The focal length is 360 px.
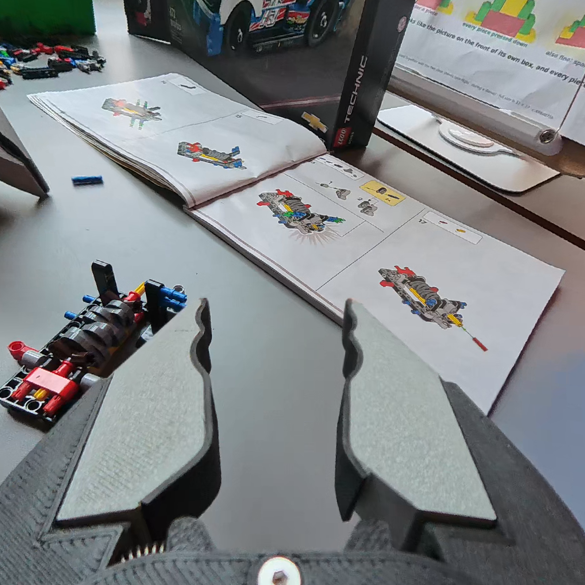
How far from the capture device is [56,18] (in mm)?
539

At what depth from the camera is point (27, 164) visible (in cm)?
27.3

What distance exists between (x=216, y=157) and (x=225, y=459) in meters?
0.29

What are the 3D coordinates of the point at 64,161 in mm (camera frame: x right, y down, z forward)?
(-207, -113, 329)

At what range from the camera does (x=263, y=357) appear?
21.6cm

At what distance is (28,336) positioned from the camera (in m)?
0.20

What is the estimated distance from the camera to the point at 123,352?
7.92 inches

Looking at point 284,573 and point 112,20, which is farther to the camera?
point 112,20

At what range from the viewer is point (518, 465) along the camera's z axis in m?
0.07

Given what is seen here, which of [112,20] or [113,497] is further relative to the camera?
[112,20]

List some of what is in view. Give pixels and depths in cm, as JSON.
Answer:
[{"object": "stand", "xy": [506, 123], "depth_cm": 37.4}, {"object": "blue pin", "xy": [87, 180], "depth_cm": 31.0}]

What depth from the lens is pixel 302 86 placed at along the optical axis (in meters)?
0.43

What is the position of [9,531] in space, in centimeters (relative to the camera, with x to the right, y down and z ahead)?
(-4.7, 4.0, 5.2)

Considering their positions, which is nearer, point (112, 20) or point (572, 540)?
point (572, 540)

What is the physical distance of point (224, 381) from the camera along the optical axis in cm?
19.9

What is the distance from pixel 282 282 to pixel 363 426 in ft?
0.64

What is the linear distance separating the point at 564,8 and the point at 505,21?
0.150 feet

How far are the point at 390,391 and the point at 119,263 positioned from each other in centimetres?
22.5
